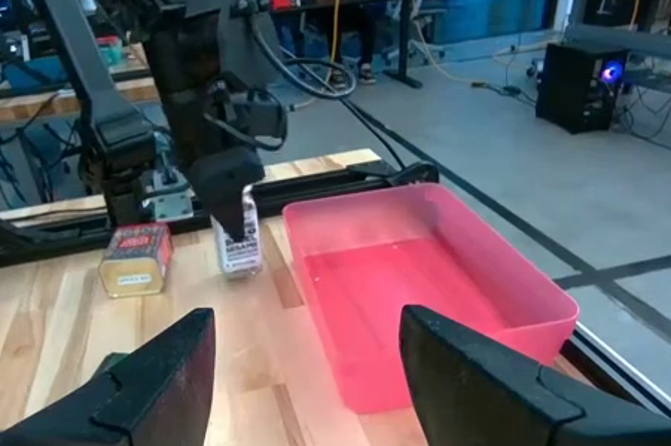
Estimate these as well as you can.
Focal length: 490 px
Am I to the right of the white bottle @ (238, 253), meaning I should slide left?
yes

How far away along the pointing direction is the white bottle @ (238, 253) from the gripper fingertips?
16.1 inches forward.

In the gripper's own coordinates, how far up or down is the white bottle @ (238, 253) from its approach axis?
5.1 inches down.

